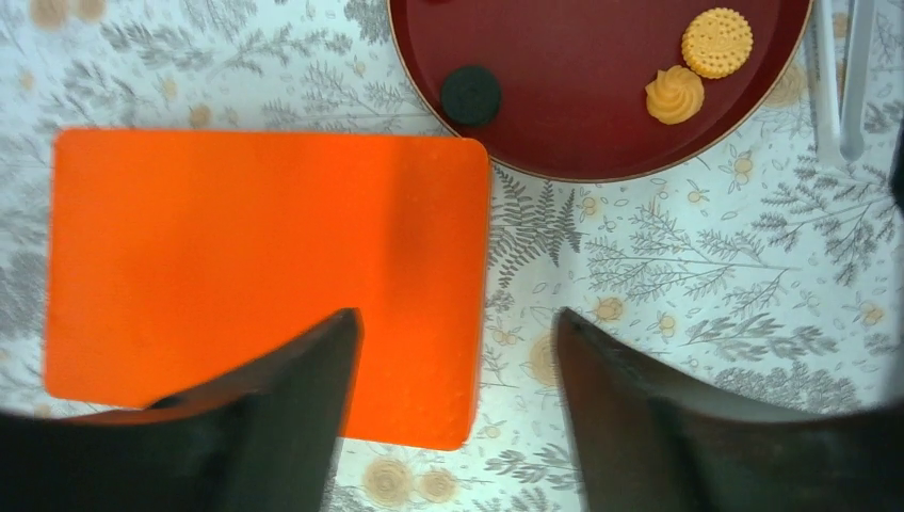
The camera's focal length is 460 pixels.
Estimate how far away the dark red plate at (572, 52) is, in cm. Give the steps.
Actual size ≈ 25.1 cm
Edge pixels: (419, 90), (769, 90)
Size in pixels = 769 - 419 = 350 px
Depth = focal length · actual size / size in pixels = 460 · 25.1 / 350 = 33.0 cm
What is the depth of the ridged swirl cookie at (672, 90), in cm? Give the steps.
Actual size ≈ 3.9 cm
Edge pixels: (666, 70), (682, 121)
Size in pixels = √((682 - 666)² + (121 - 70)²) = 53 px
Depth = focal length · actual size / size in pixels = 460 · 3.9 / 53 = 33.8 cm
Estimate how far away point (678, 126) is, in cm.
34.6
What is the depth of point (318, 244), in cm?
30.4
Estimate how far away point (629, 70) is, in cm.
35.1
